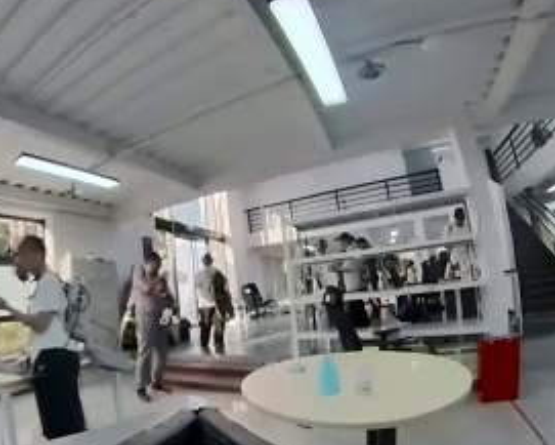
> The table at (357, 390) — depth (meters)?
1.12 meters
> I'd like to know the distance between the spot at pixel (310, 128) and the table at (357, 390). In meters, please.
2.98 meters
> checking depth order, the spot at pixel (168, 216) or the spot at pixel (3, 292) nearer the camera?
The spot at pixel (3, 292)
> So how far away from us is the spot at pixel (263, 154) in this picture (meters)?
4.06 meters
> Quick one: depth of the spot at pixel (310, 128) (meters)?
3.57 meters
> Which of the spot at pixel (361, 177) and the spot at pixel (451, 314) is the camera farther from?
The spot at pixel (361, 177)
